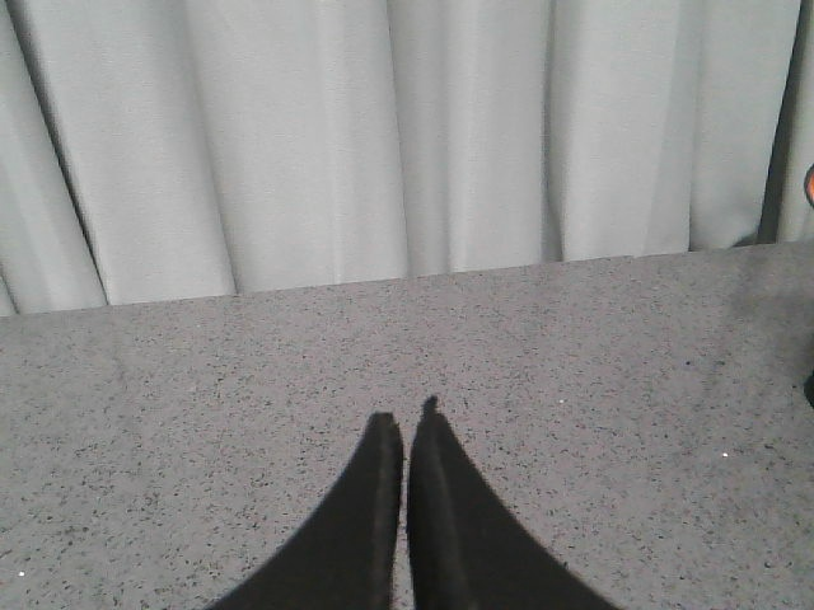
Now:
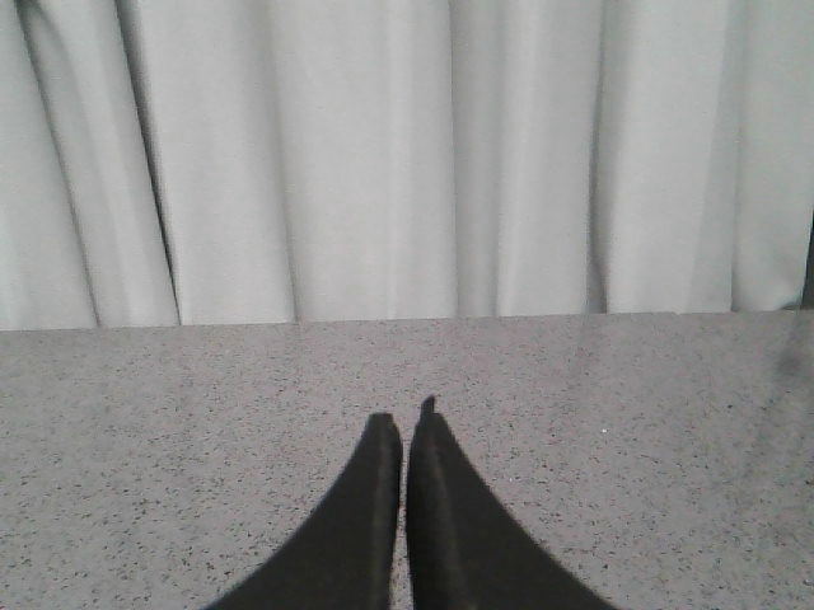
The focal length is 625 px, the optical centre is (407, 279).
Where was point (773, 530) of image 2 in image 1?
[734, 505]
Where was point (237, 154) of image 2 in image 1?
[146, 116]
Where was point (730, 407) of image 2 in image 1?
[688, 364]
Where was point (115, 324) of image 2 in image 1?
[35, 309]
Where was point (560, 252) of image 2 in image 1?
[513, 201]
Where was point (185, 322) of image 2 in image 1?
[112, 301]
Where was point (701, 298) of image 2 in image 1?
[658, 239]
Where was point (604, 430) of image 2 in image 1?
[562, 400]
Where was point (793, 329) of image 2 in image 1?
[749, 268]
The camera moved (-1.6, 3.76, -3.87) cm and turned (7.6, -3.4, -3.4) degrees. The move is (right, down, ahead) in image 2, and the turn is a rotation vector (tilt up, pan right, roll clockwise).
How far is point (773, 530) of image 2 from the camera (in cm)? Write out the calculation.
Match in image 1: (734, 505)
Lens distortion: small
Without the rotation = (734, 505) rotated by (-7.6, 3.4, 3.4) degrees = (788, 637)
Disparity in y = 637 − 530 = 107 px
Pixels from centre = 637 − 279 = 358 px
Depth = (focal length × move down − pixels from centre × move ahead) ÷ disparity = (625 × 3.76 − 358 × (-3.87)) ÷ 107 = (2350 − (-1385.46)) ÷ 107 = 3735.46 ÷ 107 = 34.9 cm
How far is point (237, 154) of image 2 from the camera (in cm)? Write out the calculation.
Match in image 1: (146, 116)
Lens distortion: small
Without the rotation = (146, 116) rotated by (-7.6, 3.4, 3.4) degrees = (202, 191)
Disparity in y = 191 − 154 = 37 px
Pixels from centre = 191 − 279 = -88 px
Depth = (focal length × move down − pixels from centre × move ahead) ÷ disparity = (625 × 3.76 − (-88) × (-3.87)) ÷ 37 = (2350 − 340.56) ÷ 37 = 2009.44 ÷ 37 = 54.3 cm
